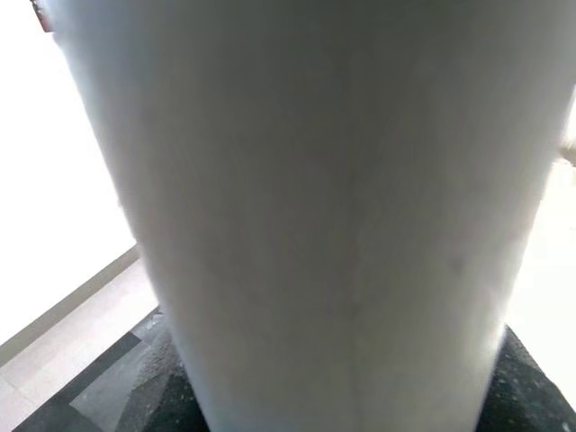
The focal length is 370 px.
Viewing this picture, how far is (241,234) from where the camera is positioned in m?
0.050

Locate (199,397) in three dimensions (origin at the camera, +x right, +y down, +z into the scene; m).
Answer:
(-0.015, 0.032, 0.064)

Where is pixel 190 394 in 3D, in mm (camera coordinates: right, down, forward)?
(-17, 31, 63)

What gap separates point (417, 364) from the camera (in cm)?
5.8

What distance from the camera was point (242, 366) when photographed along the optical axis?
0.060m

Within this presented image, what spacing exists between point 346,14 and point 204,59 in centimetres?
1.7

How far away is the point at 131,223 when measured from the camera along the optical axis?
6.1 cm

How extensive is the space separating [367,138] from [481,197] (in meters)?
0.019

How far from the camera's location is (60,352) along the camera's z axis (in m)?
0.963

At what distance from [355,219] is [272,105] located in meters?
0.018

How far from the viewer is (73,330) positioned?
3.327 feet

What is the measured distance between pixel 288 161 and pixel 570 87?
40 millimetres

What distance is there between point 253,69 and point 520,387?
2.56 inches

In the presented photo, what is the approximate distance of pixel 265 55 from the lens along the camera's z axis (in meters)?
0.042

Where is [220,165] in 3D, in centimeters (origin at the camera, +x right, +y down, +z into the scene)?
(-0.8, -0.6, 4.6)

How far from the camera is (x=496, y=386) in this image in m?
0.063

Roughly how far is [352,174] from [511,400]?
1.92 inches

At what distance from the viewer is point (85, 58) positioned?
49 millimetres
